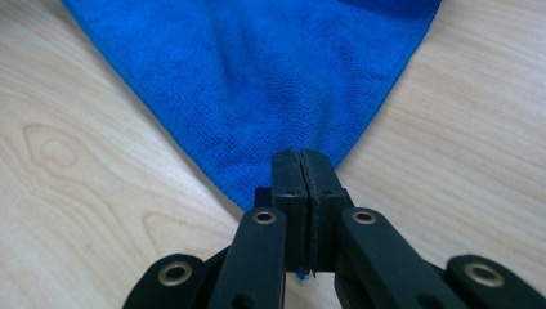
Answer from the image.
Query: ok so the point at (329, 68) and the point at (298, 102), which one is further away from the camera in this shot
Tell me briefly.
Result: The point at (329, 68).
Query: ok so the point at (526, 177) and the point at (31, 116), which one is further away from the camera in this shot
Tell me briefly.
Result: The point at (31, 116).
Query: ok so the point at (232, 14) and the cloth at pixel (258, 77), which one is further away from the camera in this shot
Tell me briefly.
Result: The point at (232, 14).
